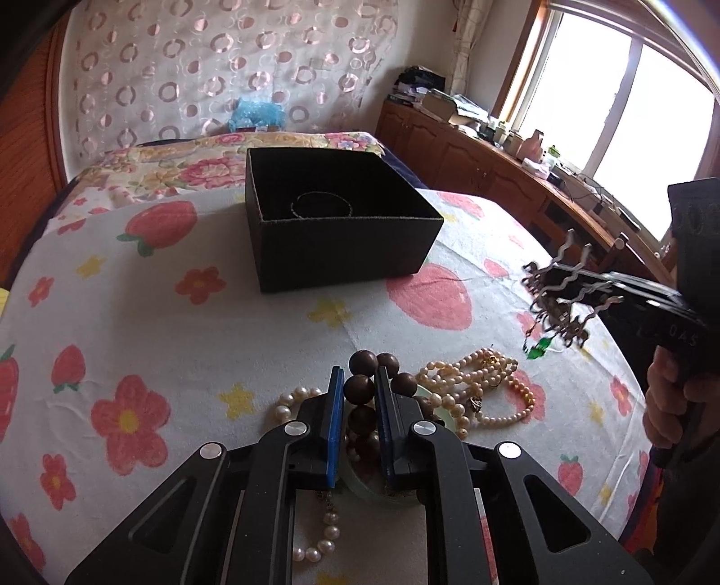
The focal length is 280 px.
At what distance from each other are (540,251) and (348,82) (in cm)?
196.9

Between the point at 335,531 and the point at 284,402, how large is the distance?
7.1 cm

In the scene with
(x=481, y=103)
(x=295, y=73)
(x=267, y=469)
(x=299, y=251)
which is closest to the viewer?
(x=267, y=469)

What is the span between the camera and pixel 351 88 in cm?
158.3

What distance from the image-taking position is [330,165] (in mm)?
242

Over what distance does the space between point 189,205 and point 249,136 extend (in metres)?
1.13

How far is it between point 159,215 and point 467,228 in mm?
344

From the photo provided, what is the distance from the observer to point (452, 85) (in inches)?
57.91

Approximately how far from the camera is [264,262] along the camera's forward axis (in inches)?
6.09

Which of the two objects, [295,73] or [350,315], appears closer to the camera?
[350,315]

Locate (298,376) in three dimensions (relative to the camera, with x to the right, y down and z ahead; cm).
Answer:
(-3.4, 3.9, 14.7)

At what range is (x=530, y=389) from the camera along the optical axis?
0.585ft

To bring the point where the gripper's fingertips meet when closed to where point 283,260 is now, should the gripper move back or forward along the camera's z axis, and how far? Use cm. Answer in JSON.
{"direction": "forward", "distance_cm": 2.8}

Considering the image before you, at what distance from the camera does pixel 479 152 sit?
125.6 cm

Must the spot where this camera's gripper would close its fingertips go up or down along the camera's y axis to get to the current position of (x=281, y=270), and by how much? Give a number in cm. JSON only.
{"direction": "up", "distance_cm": 5.7}

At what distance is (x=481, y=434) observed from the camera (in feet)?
0.48

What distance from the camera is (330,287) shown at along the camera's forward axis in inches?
7.71

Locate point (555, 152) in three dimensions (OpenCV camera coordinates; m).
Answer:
(1.117, -0.876, 1.098)

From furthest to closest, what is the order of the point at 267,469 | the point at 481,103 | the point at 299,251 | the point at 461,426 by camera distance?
the point at 481,103
the point at 299,251
the point at 461,426
the point at 267,469

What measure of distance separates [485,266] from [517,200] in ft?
3.92

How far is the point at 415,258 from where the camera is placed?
20.7 centimetres

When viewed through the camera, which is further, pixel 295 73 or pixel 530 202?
pixel 295 73

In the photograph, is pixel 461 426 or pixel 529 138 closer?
pixel 461 426

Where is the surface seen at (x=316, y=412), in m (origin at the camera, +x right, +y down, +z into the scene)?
(-0.015, 0.036, 0.089)

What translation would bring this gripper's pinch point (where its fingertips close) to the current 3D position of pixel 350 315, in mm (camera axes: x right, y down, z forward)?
(-6, -28, 53)

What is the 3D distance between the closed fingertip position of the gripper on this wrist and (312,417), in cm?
4.7

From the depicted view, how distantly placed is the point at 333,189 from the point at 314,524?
0.889 ft
